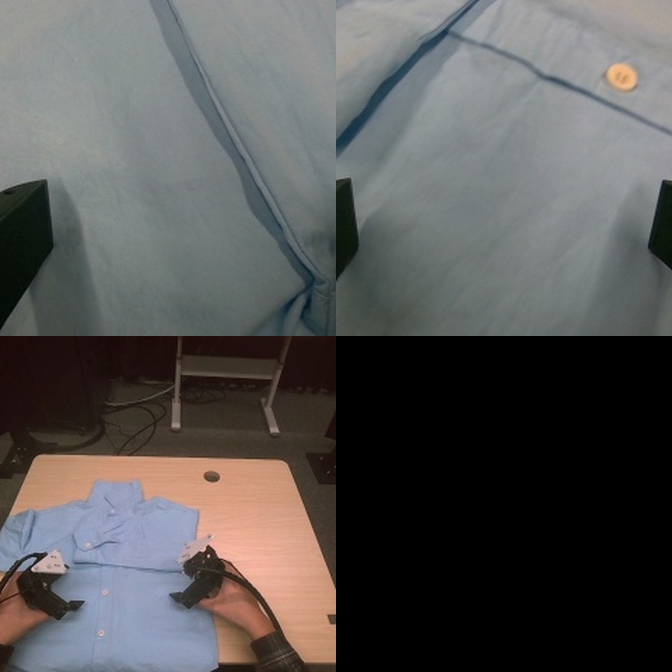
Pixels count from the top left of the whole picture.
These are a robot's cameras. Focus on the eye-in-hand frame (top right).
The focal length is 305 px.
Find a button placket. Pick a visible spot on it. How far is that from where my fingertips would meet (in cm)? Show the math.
Where the fingertips would meet: at (502, 188), depth ≈ 11.4 cm
Button placket: at (621, 76), depth ≈ 21.8 cm
Forward = object depth - fingertip depth = 21.8 - 11.4 = 10.4 cm
Right of the fingertips ≈ 9.5 cm
Down from the fingertips ≈ -7.4 cm
Total distance = √(forward² + right² + down²) = √(10.4² + 9.5² + (-7.4)²) = 15.9 cm
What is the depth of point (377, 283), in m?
0.171
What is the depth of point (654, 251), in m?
0.146
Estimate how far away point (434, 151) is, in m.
0.201
